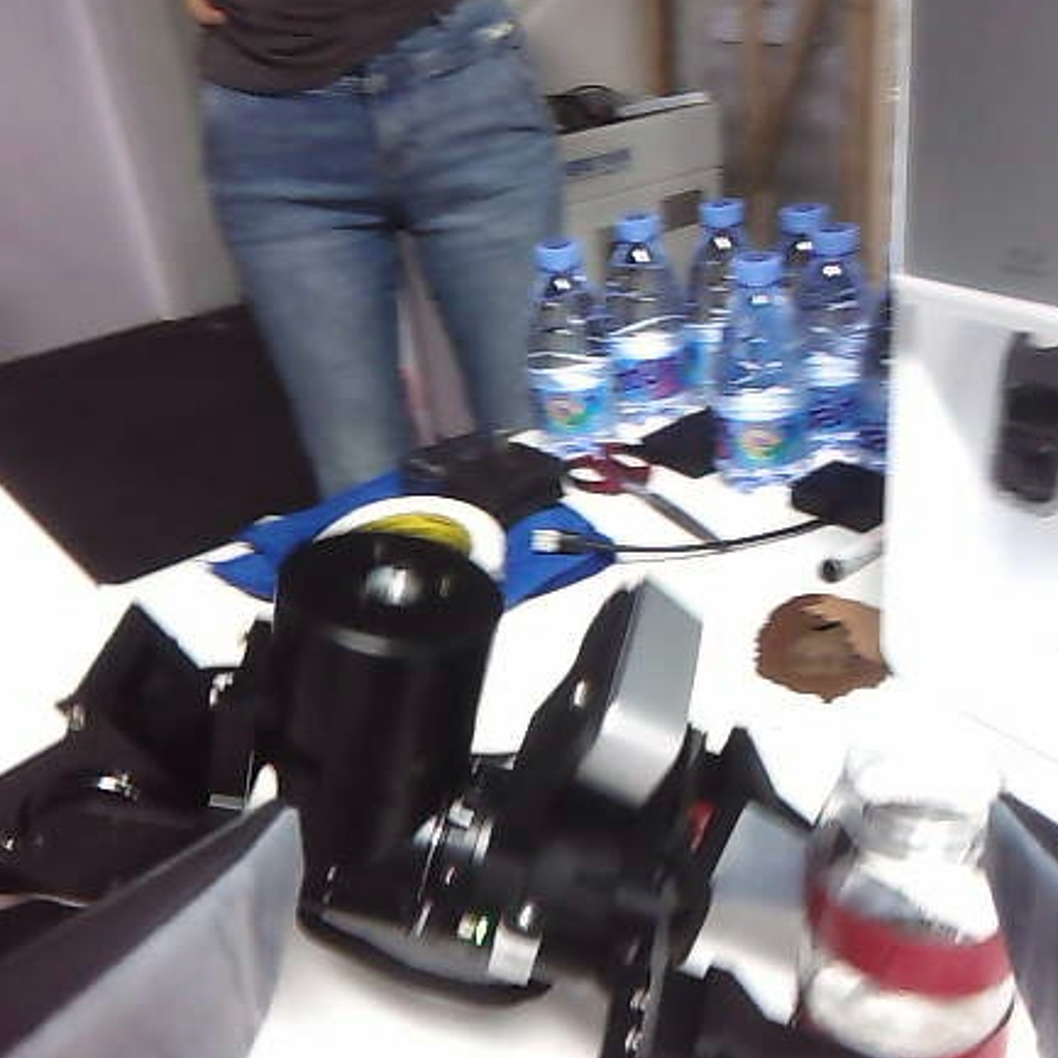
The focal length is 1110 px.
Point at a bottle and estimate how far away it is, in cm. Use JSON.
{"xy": [761, 389], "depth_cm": 76.4}
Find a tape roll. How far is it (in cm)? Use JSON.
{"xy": [419, 511], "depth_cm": 71.9}
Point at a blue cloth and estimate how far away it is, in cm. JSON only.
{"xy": [533, 572], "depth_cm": 69.8}
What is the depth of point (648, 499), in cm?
80.5
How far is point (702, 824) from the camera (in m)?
0.392
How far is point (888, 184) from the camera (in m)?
2.357
